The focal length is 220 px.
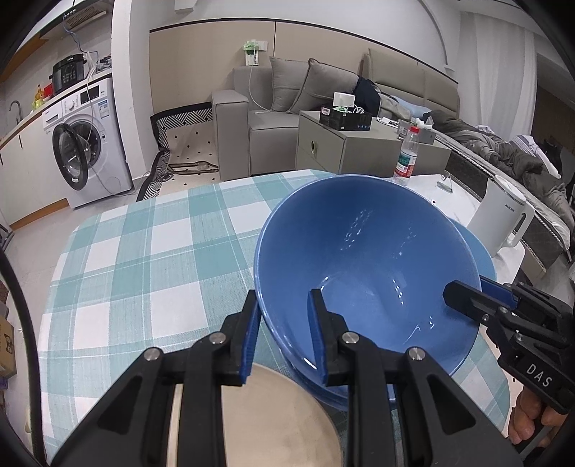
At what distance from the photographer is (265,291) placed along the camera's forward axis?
0.386 feet

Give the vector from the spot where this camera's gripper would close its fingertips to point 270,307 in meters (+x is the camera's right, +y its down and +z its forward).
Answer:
(-0.008, 0.002, -0.018)

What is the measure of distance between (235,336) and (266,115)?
1561 millimetres

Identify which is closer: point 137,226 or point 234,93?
point 137,226

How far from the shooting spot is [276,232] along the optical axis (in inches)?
5.73

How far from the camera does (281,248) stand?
150mm

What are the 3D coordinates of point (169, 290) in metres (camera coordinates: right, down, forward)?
(-0.163, 0.072, 0.272)

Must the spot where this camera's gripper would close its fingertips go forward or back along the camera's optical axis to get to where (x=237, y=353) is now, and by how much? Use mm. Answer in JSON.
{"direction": "back", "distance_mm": 57}

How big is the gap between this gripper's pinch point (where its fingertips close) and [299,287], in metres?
0.03

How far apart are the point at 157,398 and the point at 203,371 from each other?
20 millimetres

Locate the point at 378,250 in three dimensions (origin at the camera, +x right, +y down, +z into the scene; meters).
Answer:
(0.087, 0.011, 0.194)

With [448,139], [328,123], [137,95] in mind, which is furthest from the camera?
[448,139]

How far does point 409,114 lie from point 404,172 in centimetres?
104.4

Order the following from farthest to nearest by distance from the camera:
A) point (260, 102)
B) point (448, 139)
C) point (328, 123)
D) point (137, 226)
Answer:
point (260, 102)
point (448, 139)
point (328, 123)
point (137, 226)

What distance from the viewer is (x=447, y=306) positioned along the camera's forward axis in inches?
5.30

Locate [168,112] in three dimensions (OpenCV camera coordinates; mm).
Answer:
(-986, -1051, 1430)

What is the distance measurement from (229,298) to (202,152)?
5.859 feet

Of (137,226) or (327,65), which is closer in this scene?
(137,226)

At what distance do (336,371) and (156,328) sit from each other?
0.25 meters

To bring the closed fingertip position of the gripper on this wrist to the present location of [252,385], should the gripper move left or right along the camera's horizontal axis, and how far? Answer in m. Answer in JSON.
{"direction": "left", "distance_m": 0.032}

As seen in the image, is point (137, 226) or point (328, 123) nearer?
point (137, 226)

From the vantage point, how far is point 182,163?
155.1 cm

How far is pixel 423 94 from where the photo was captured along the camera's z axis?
6.007 ft

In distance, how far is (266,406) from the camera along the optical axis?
0.549 feet

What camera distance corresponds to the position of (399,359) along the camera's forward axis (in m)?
0.07

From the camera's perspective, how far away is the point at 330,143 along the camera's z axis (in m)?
0.78

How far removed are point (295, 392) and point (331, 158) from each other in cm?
80.2
